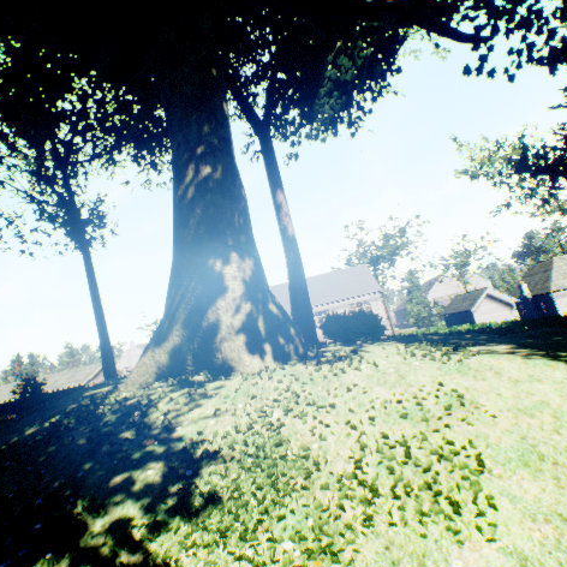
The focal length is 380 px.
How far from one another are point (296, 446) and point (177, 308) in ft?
16.8

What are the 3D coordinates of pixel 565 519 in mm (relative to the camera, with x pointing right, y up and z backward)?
(2405, -2023, -3631)

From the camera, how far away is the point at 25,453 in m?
7.71

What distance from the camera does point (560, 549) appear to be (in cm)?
332

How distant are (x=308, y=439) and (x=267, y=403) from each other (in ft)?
4.36

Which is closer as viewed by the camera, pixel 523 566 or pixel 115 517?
pixel 523 566

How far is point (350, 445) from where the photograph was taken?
5.15 meters

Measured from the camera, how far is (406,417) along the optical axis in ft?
18.4

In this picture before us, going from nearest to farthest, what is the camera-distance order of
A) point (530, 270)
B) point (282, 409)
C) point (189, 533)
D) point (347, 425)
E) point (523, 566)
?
point (523, 566)
point (189, 533)
point (347, 425)
point (282, 409)
point (530, 270)

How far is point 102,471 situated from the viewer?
5.73 m

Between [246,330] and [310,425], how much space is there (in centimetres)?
349

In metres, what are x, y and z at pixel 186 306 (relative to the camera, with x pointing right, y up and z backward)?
(-2.35, -0.54, -9.10)

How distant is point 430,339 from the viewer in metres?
10.7

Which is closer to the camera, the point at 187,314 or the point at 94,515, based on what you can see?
the point at 94,515

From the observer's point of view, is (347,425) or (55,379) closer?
(347,425)

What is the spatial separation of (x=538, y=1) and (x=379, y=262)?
61079 millimetres

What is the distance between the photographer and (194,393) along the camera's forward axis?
7606 millimetres

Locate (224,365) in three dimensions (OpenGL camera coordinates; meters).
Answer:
(-1.35, -1.80, -8.50)

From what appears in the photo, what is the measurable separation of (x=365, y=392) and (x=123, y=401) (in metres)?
5.39

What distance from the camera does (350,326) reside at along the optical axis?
14.7 meters

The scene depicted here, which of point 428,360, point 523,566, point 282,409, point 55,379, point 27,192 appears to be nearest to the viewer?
point 523,566

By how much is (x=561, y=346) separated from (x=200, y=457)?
7.64 meters

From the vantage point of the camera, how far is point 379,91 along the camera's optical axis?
587 inches
